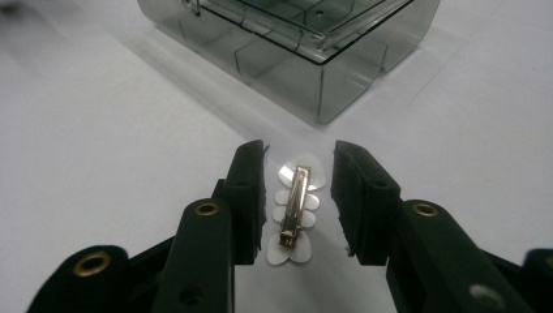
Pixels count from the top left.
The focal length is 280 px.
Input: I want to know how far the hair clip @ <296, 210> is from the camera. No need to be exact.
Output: ~12 cm
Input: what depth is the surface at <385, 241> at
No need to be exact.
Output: ~7 cm
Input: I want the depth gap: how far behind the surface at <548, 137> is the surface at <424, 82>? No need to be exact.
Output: ~3 cm
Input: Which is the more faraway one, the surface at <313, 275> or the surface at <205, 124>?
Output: the surface at <205, 124>
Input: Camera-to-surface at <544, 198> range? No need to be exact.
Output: ~12 cm
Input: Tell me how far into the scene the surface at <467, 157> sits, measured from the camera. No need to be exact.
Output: ~14 cm
